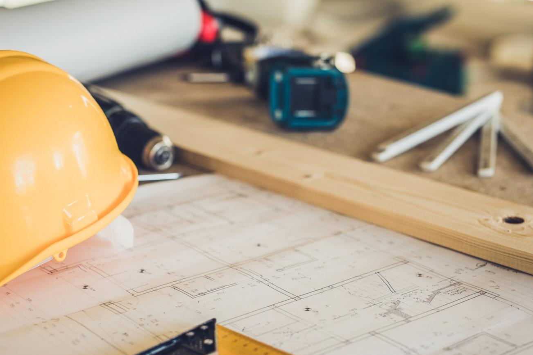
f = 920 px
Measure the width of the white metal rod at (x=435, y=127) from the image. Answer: Somewhere near 1.8 centimeters.
